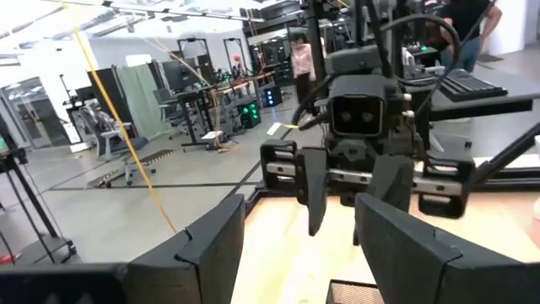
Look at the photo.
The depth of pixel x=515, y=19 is 452 centimeters.
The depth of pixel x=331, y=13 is 124 centimeters.
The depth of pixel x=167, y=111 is 607 centimeters.
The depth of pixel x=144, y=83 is 569 centimeters.
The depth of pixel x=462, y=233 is 48 centimeters.
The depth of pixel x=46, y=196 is 409 centimeters.
